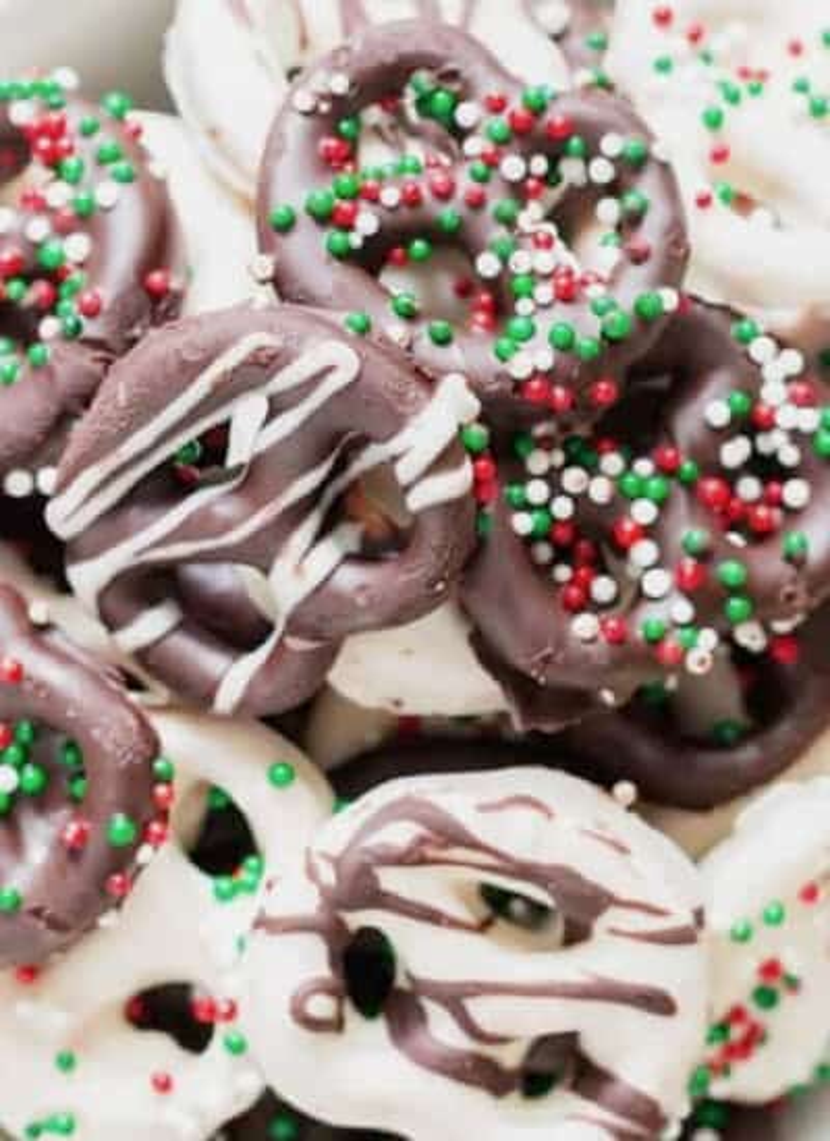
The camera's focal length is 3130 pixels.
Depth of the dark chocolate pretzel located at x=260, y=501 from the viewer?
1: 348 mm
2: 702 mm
1: 348 mm
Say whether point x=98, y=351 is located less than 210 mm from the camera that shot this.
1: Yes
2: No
2: No
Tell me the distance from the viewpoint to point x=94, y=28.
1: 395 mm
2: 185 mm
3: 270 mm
1: 395 mm
